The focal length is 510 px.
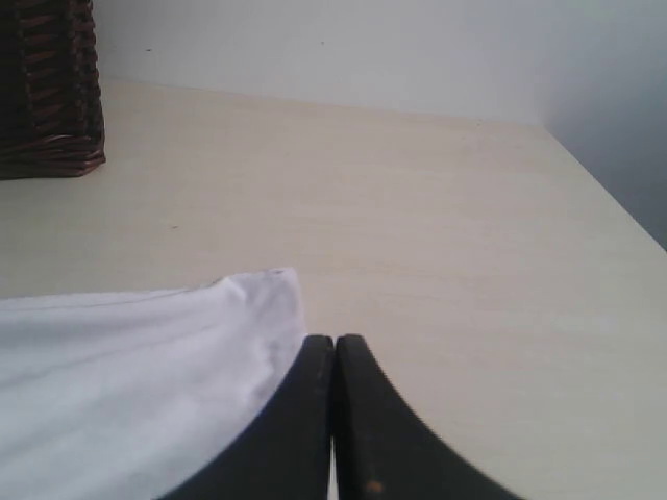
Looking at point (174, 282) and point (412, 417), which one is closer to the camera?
point (412, 417)

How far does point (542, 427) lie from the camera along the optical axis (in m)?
0.337

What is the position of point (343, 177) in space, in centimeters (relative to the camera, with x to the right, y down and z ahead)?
(1.3, -5.8, 56.7)

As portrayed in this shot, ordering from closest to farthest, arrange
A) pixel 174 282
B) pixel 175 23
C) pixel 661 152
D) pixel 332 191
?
pixel 174 282, pixel 332 191, pixel 175 23, pixel 661 152

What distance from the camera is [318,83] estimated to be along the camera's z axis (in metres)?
0.716

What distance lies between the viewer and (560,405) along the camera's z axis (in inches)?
13.92

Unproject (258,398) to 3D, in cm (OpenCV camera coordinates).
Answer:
(-4.4, 10.3, 31.5)

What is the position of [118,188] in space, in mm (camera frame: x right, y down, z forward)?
(-199, -40, 483)

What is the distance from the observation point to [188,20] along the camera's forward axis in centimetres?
65.2

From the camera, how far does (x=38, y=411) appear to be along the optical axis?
264 mm

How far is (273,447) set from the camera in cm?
7.2

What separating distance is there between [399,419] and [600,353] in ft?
1.259

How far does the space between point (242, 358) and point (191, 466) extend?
0.083 meters

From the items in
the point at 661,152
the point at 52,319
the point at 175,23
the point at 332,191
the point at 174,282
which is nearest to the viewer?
the point at 52,319

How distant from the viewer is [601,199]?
2.038ft

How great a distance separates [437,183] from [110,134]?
367 millimetres

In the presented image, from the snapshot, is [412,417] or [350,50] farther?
[350,50]

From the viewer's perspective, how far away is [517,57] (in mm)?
710

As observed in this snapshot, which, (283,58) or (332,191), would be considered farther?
(283,58)

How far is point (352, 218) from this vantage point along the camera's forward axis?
0.504 metres

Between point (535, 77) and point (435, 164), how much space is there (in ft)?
0.754

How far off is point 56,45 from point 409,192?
1.169 ft

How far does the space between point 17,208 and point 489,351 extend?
399 mm
